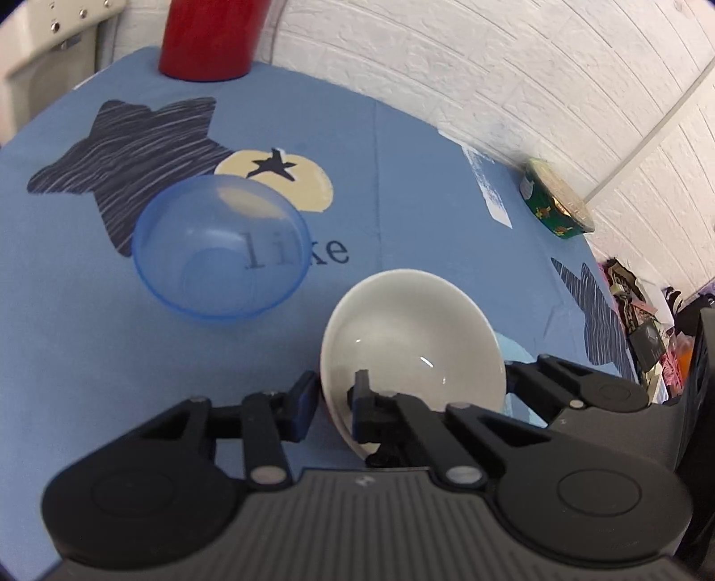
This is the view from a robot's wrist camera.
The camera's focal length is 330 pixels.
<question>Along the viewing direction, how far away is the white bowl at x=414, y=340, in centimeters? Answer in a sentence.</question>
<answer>The distance between the lens and the white bowl at x=414, y=340 is 19.5cm.</answer>
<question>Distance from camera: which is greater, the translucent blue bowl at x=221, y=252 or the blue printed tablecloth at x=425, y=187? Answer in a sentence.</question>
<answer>Seen from the camera, of the translucent blue bowl at x=221, y=252 and the blue printed tablecloth at x=425, y=187 the further one is the blue printed tablecloth.</answer>
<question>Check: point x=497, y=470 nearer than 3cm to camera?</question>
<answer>No</answer>
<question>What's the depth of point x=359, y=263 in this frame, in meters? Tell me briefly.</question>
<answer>The distance from the camera to point x=359, y=263 is 0.260m.</answer>
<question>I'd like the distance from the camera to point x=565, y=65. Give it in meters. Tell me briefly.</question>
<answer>From the lens, point x=565, y=65 is about 0.372m away.</answer>
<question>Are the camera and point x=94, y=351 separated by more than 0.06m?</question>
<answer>Yes</answer>
